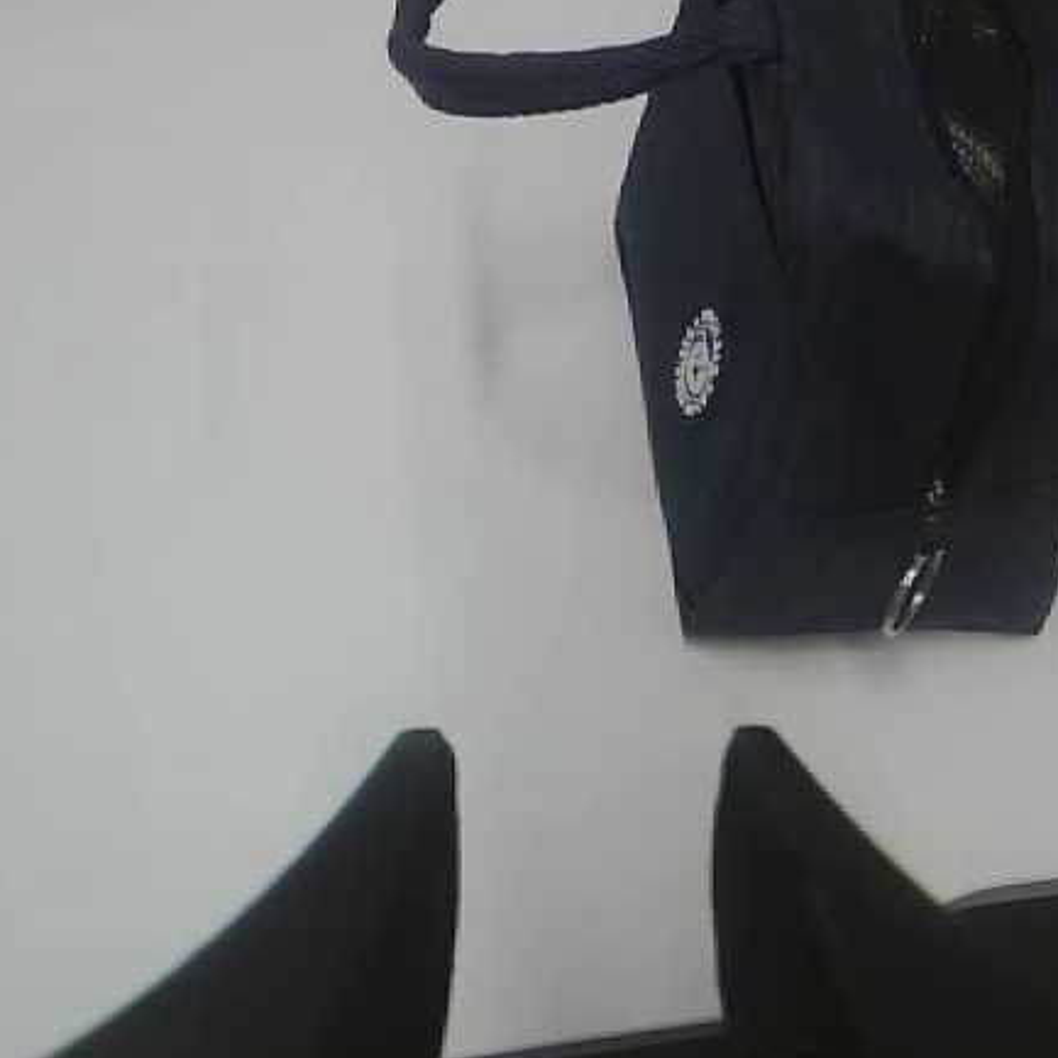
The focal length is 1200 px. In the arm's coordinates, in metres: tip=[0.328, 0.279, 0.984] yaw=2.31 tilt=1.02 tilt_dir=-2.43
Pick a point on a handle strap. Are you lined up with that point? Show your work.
Handle strap: pixel (455, 84)
Going straight down, the gripper lands: below the image
Error right in the image ≈ -0.031 m
Error up in the image ≈ 0.245 m
Image right, in the arm's axes = (cos(yaw), sin(yaw)) = (cos(2.31), sin(2.31)) = (-0.674, 0.739)
Image up, in the arm's axes = (-sin(yaw), cos(yaw)) = (-0.739, -0.674)
Move = error right × image right + error up × image up = -0.031 × (-0.674, 0.739) + 0.245 × (-0.739, -0.674) = (-0.160, -0.188) m
New position = tip + move = (0.328, 0.279) + (-0.160, -0.188) = (0.168, 0.091) m
Length of the move = √((-0.160)² + (-0.188)²) = 0.247 m
Lined up (within 0.02 m)? 0.247 ≥ 0.02, so no
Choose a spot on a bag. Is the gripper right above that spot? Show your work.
Bag: pixel (922, 218)
Going straight down, the gripper lands: below the image
Error right in the image ≈ 0.083 m
Error up in the image ≈ 0.177 m
Image right, in the arm's axes = (cos(yaw), sin(yaw)) = (cos(2.31), sin(2.31)) = (-0.674, 0.739)
Image up, in the arm's axes = (-sin(yaw), cos(yaw)) = (-0.739, -0.674)
Move = error right × image right + error up × image up = 0.083 × (-0.674, 0.739) + 0.177 × (-0.739, -0.674) = (-0.187, -0.058) m
New position = tip + move = (0.328, 0.279) + (-0.187, -0.058) = (0.141, 0.221) m
Length of the move = √((-0.187)² + (-0.058)²) = 0.196 m
Lined up (within 0.02 m)? 0.196 ≥ 0.02, so no
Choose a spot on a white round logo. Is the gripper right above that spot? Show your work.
White round logo: pixel (700, 355)
Going straight down, the gripper lands: below the image
Error right in the image ≈ 0.048 m
Error up in the image ≈ 0.226 m
Image right, in the arm's axes = (cos(yaw), sin(yaw)) = (cos(2.31), sin(2.31)) = (-0.674, 0.739)
Image up, in the arm's axes = (-sin(yaw), cos(yaw)) = (-0.739, -0.674)
Move = error right × image right + error up × image up = 0.048 × (-0.674, 0.739) + 0.226 × (-0.739, -0.674) = (-0.199, -0.117) m
New position = tip + move = (0.328, 0.279) + (-0.199, -0.117) = (0.129, 0.162) m
Length of the move = √((-0.199)² + (-0.117)²) = 0.231 m
Lined up (within 0.02 m)? 0.231 ≥ 0.02, so no
